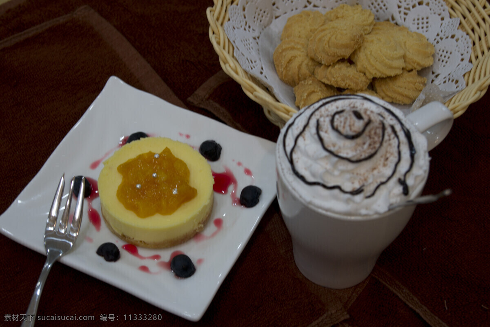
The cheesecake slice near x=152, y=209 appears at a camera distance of 46 centimeters.
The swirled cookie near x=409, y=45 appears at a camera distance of 50 centimeters.
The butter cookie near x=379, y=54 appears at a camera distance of 49 centimeters.
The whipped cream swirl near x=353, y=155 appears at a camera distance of 36 centimeters.
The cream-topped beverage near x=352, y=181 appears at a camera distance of 36 centimeters.
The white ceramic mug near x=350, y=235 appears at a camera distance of 38 centimeters.
